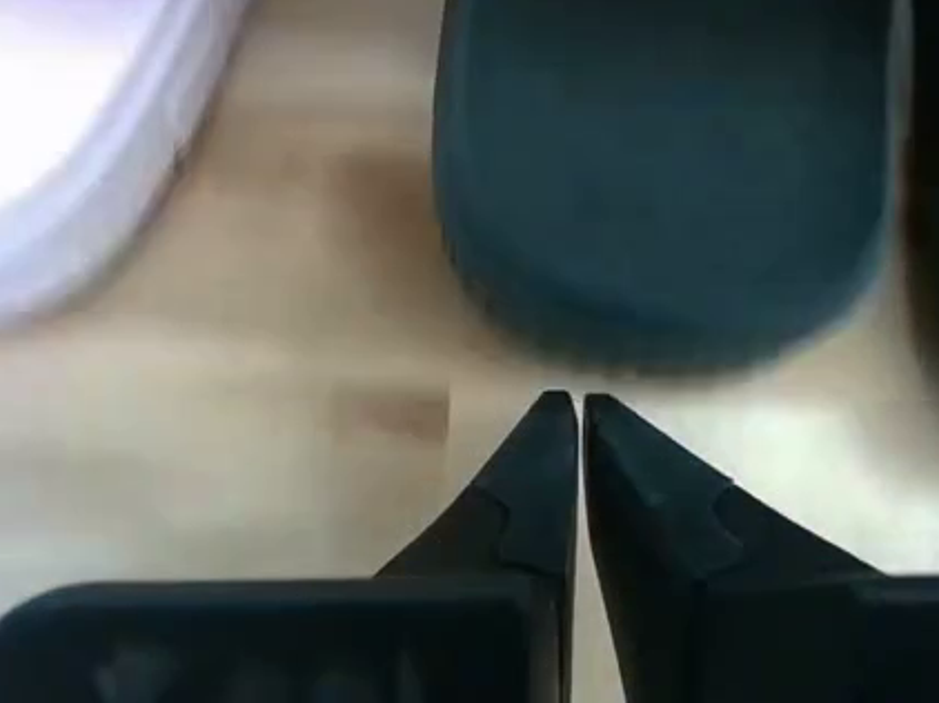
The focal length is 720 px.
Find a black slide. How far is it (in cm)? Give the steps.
Pixel: (666, 139)
Edges: (437, 135), (891, 135)
Size in the image = 891 - 437 = 454 px
Physical size ≈ 7.6 cm
Depth = focal length * physical size / size in the image = 720 * 7.6 / 454 = 12.1 cm
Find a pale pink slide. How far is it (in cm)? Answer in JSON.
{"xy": [27, 23], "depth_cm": 11.0}
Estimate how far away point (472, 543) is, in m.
0.06
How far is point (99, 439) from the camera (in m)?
0.12
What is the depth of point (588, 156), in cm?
11.3
